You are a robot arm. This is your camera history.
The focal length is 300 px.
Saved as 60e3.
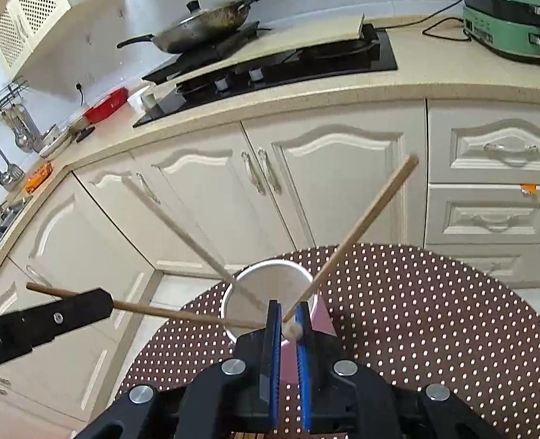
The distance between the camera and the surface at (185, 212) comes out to 0.972 m.
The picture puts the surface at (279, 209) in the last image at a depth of 0.835 m.
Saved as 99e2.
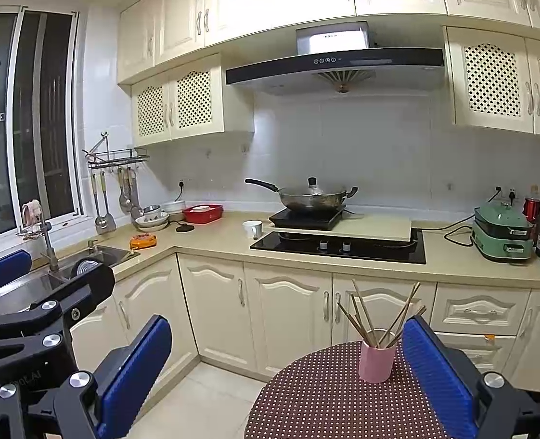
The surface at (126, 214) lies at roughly 1.783 m from the camera.
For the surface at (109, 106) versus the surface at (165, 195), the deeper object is the surface at (165, 195).
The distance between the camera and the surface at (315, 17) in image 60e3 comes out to 0.881 m.
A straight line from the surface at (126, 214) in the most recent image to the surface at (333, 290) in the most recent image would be 1.396 m long.
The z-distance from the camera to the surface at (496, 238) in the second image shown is 0.904 m.
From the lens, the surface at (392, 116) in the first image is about 0.527 m away.
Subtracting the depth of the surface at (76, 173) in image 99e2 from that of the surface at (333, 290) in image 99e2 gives -0.377 m.
